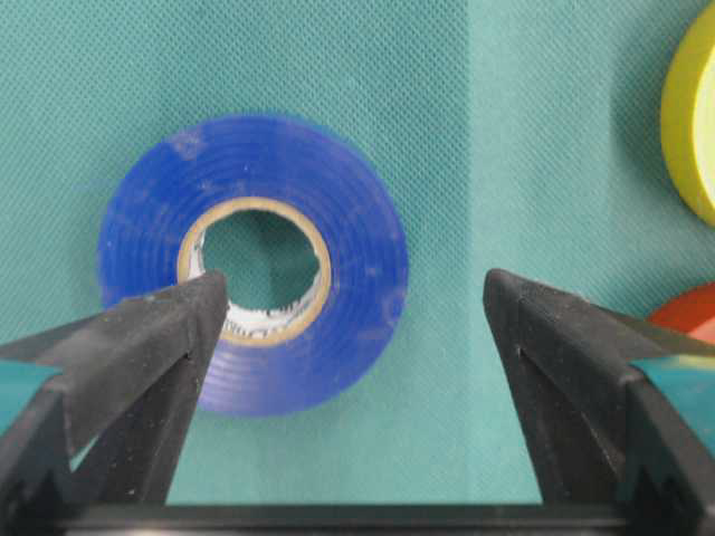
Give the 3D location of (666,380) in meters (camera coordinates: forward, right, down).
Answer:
(0.095, 0.043, 0.016)

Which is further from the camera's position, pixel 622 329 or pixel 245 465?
pixel 245 465

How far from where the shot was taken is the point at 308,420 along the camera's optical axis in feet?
0.661

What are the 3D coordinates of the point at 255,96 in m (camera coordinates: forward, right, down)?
(0.178, -0.023, -0.042)

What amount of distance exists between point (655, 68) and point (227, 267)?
12.1 centimetres

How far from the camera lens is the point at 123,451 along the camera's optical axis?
130 mm

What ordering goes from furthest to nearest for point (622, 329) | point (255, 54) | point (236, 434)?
1. point (236, 434)
2. point (255, 54)
3. point (622, 329)

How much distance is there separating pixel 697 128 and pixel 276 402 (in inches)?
4.77

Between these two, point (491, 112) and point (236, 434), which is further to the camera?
point (236, 434)

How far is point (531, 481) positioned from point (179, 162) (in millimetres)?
135

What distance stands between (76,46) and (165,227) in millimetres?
51

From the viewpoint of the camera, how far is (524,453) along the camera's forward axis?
20.6cm

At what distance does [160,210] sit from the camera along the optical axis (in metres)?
0.169

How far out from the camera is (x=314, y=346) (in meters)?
0.178

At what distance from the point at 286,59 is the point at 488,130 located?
0.177ft

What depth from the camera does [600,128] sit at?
0.598 feet

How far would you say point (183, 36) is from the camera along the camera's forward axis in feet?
0.572

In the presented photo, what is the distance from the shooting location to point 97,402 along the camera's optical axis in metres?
0.103

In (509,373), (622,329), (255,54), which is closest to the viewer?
(622,329)

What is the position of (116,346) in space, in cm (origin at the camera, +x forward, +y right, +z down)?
(11.2, -3.6, 1.3)

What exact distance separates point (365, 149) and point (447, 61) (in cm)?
3.0

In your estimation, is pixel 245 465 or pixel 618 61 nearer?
pixel 618 61

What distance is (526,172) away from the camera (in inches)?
7.27
